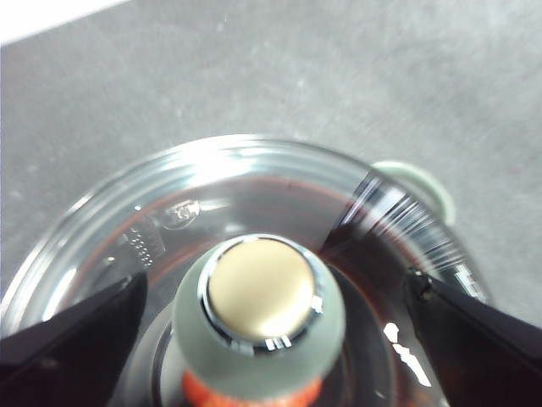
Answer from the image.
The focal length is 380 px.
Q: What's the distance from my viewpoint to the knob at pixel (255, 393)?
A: 14 centimetres.
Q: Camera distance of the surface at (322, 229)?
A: 26 centimetres.
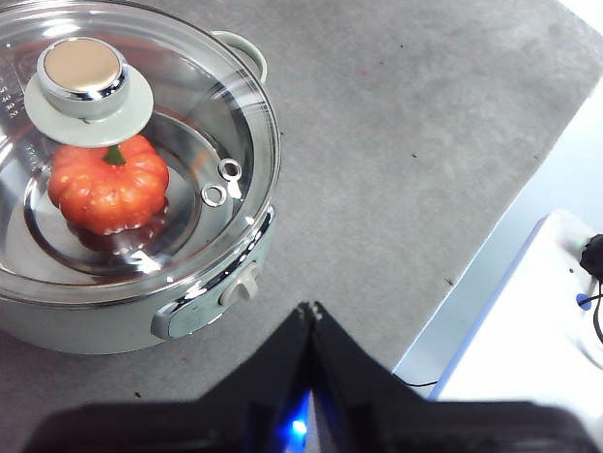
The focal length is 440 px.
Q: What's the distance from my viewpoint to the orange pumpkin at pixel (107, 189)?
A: 32 centimetres.
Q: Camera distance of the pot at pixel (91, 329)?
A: 28 centimetres.
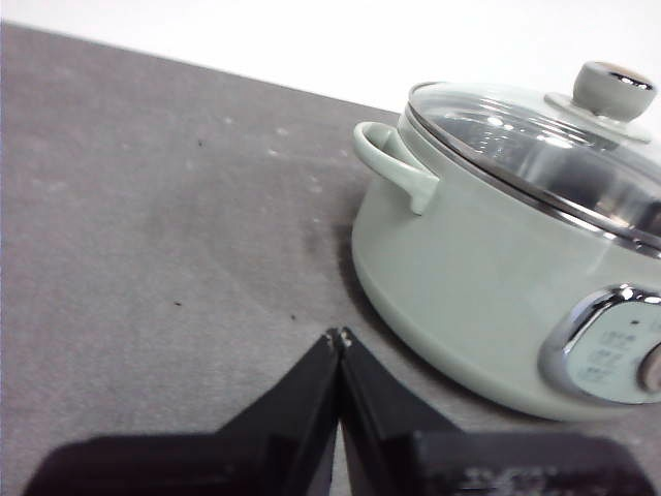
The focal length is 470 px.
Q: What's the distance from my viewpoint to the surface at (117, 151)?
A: 42 centimetres.
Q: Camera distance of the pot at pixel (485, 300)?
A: 25 centimetres.
